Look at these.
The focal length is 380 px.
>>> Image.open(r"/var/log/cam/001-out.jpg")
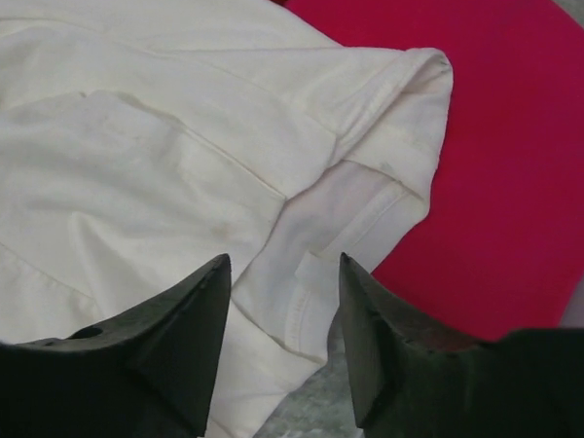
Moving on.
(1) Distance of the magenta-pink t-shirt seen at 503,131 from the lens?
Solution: Roughly 22.4 centimeters from the viewpoint.
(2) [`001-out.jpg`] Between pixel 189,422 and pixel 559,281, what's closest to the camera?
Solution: The nearer one is pixel 189,422.
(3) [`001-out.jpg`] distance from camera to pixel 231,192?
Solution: About 21.1 centimeters from the camera.
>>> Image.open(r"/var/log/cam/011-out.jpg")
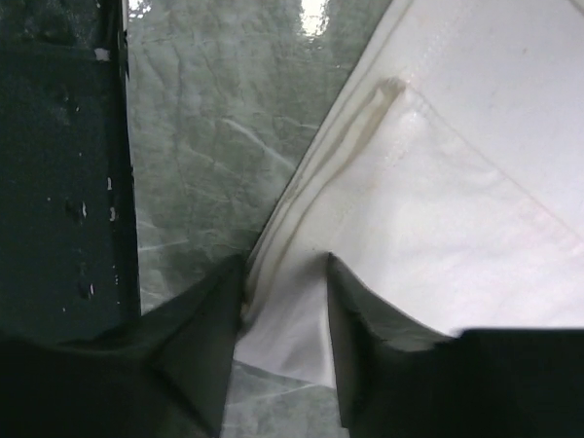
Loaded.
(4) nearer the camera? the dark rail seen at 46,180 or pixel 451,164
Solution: Going with the dark rail seen at 46,180.
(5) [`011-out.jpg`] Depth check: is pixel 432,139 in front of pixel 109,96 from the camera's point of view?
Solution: Nope
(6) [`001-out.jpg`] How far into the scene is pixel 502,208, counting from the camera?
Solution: Roughly 22.8 centimeters.
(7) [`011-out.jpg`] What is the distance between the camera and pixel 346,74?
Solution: Its depth is about 13.0 centimeters.
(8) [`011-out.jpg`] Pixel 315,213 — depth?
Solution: About 14.6 centimeters from the camera.
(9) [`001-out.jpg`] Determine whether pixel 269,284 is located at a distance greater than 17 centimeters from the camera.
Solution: Yep
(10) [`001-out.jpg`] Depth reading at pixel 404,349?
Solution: I'd say 6.1 centimeters.
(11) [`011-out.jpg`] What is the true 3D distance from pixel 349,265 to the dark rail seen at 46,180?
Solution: They're about 11.3 centimeters apart.
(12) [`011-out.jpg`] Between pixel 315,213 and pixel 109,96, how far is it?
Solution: They're about 8.0 centimeters apart.
